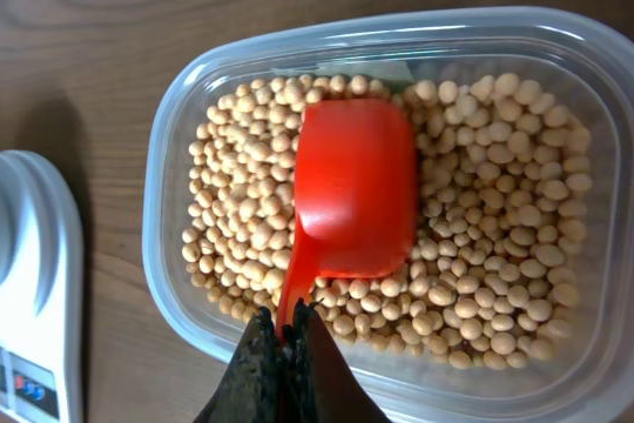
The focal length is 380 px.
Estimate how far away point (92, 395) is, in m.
0.289
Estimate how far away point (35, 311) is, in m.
0.275
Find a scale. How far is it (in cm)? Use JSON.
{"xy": [22, 322], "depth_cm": 28.1}
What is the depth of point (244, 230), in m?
0.152
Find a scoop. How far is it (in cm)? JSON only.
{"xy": [356, 180], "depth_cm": 11.1}
